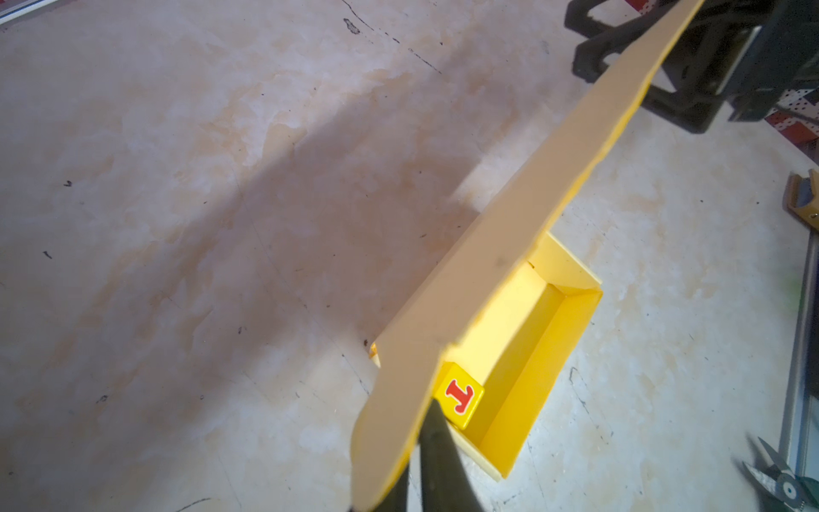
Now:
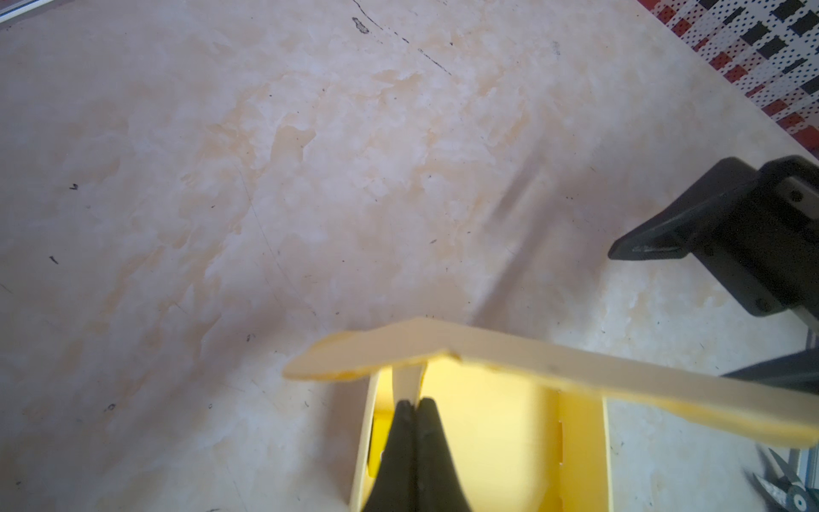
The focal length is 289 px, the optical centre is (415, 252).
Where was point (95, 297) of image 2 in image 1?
[88, 290]
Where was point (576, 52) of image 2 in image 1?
[565, 51]
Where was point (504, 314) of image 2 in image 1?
hidden
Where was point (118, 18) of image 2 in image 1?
[112, 21]
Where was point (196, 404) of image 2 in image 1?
[188, 395]
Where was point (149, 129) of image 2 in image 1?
[142, 128]
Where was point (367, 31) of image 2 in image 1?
[358, 31]
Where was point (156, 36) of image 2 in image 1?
[150, 37]
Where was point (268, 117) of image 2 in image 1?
[261, 116]
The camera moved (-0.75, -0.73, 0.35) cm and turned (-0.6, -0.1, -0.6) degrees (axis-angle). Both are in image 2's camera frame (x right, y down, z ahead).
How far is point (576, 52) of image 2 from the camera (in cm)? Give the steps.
Same point in image 1: (565, 51)
Lens distortion: small, but non-square pixels can throw off triangulation
Depth ≈ 35.5 cm
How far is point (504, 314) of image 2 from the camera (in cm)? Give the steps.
Same point in image 1: hidden, so can't triangulate
Depth ≈ 23.8 cm
